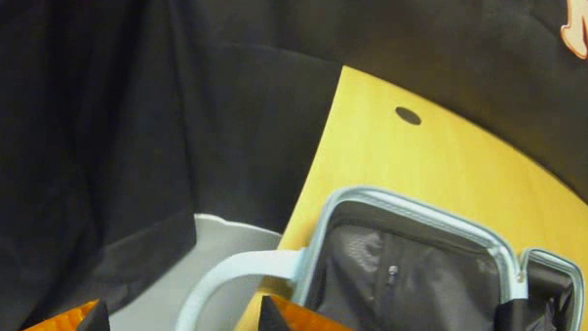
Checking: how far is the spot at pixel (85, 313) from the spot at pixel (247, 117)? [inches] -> approx. 26.9 inches
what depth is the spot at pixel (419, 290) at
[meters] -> approx. 0.233 meters
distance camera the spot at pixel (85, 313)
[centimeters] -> approx. 9.2 centimeters
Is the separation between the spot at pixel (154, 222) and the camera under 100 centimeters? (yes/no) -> yes
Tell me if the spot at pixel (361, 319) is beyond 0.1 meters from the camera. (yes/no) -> yes
